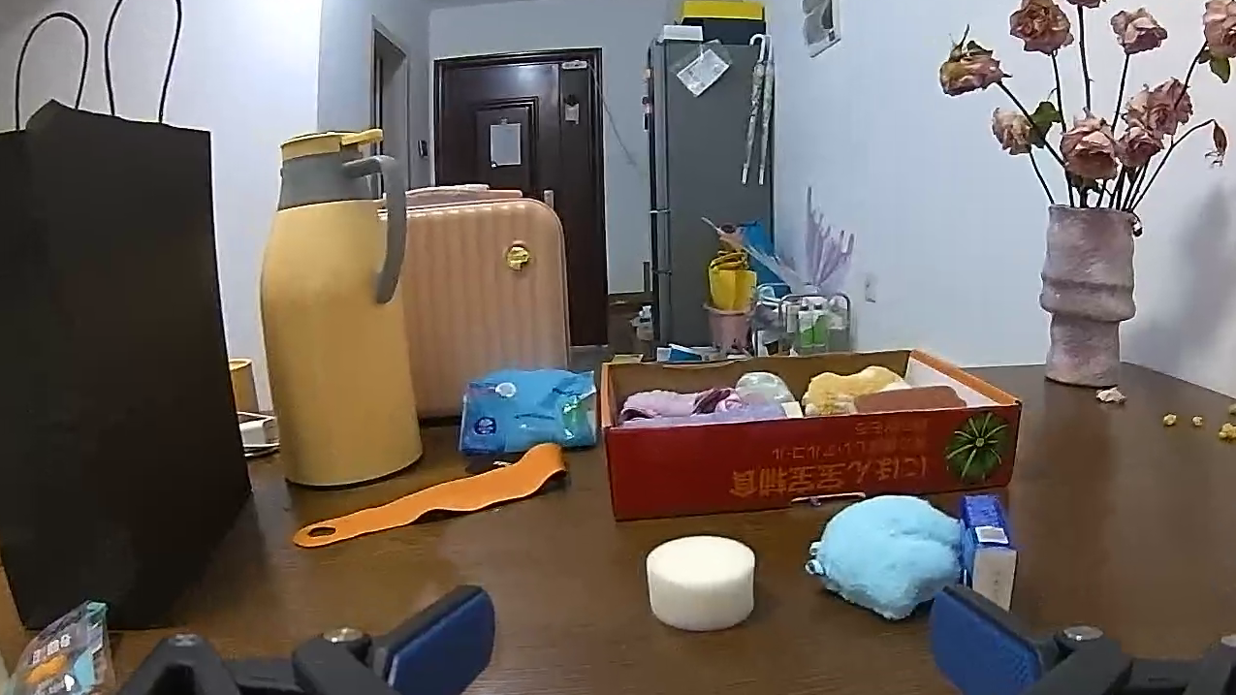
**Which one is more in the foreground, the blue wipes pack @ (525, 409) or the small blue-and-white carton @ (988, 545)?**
the small blue-and-white carton

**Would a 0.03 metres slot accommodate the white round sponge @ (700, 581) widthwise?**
no

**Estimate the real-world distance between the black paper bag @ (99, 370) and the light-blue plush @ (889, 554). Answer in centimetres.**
about 47.6 centimetres

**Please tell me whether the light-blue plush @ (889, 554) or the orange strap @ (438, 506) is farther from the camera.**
the orange strap

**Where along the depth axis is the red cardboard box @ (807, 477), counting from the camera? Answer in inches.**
about 20.7 inches

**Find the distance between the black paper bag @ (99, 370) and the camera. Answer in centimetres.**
about 30.8 centimetres

